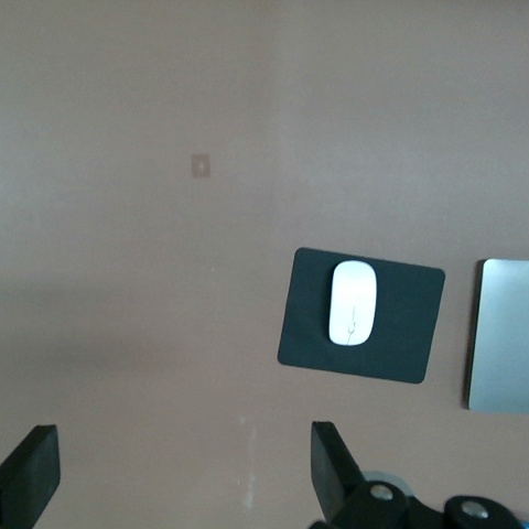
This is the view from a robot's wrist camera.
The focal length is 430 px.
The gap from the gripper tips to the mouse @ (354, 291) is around 43.9 cm.
